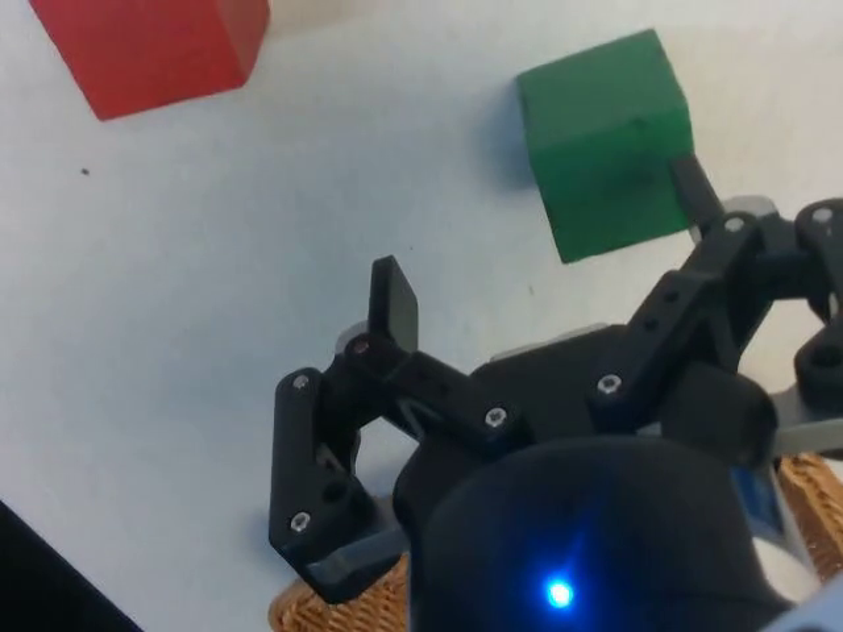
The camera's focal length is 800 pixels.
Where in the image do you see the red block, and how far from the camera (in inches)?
column 153, row 45, 9 inches
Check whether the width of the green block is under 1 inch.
No
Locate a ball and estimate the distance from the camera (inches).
No ball in this image
